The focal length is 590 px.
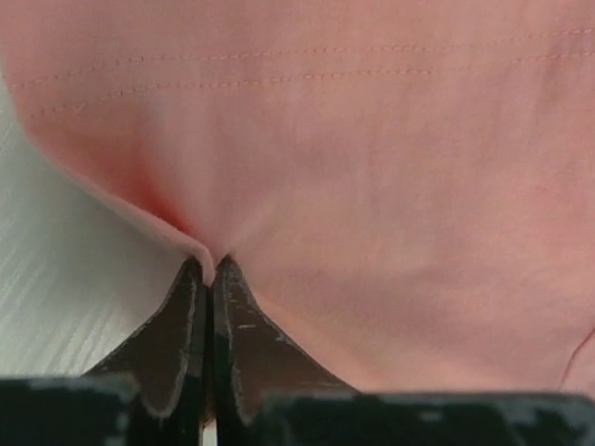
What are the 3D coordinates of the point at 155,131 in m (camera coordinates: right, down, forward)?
(-0.034, -0.022, 0.139)

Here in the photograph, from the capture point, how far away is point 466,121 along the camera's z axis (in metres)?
0.173

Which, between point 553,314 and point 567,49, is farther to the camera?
point 553,314

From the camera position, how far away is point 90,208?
0.145 m

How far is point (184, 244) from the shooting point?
142 mm

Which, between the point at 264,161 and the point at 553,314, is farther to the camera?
the point at 553,314

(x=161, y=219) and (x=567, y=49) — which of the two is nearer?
(x=161, y=219)

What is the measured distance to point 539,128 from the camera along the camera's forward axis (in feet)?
0.599

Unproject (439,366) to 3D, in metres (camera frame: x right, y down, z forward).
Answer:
(0.042, 0.044, 0.188)

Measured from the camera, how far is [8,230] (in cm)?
13.7

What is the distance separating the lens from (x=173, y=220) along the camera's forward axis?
144 mm

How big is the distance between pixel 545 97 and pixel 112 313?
0.455ft

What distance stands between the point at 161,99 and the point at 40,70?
0.094ft

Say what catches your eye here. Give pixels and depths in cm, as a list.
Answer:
- hemmed sleeve (313,132): 15.5 cm

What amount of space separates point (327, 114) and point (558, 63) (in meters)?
0.075

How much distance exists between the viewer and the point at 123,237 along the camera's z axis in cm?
15.1

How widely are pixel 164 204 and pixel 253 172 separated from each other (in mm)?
24

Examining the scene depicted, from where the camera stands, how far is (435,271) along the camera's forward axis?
7.00 inches
